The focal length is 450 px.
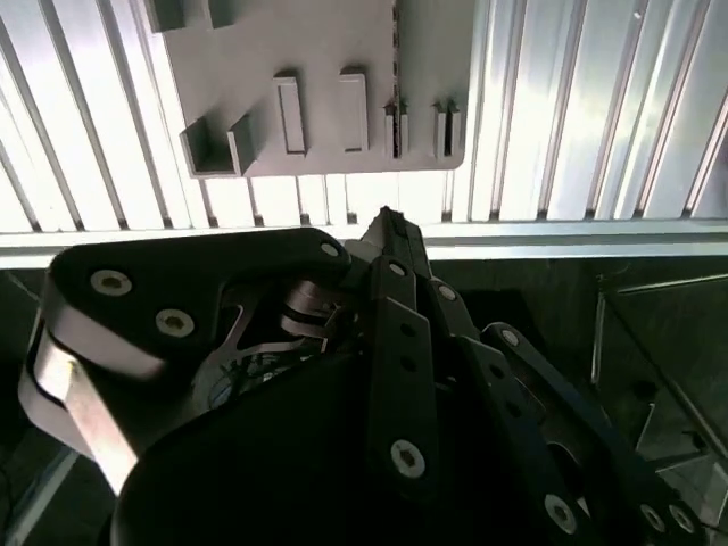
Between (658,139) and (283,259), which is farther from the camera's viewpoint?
(658,139)

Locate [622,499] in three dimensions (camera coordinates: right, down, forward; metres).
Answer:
(0.049, 0.044, 0.084)

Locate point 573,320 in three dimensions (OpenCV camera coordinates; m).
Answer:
(0.685, 0.165, 1.456)

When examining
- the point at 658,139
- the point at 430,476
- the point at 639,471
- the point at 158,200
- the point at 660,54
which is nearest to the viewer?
the point at 430,476

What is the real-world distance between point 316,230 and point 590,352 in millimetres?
1628

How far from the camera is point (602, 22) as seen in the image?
0.30m

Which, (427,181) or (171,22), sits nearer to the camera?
(171,22)

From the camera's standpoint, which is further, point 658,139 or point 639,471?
point 658,139

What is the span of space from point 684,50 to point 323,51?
24.8 centimetres

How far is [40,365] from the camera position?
3.17 inches

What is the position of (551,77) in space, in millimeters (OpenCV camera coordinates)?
(134, -136, 318)

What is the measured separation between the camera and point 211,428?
65 millimetres

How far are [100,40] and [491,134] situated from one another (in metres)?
0.29

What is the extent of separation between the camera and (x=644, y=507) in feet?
0.27

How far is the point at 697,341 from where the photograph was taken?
133.9 cm

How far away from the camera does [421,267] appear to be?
142mm

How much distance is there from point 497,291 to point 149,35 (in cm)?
125.0

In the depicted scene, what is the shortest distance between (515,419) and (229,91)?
312 mm

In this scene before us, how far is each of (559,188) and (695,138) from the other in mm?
102

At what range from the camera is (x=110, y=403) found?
7.1cm

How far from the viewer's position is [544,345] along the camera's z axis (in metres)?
1.19

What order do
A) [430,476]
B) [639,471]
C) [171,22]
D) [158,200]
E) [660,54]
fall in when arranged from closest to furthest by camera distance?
1. [430,476]
2. [639,471]
3. [171,22]
4. [660,54]
5. [158,200]

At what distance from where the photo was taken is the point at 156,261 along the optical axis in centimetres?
8.5
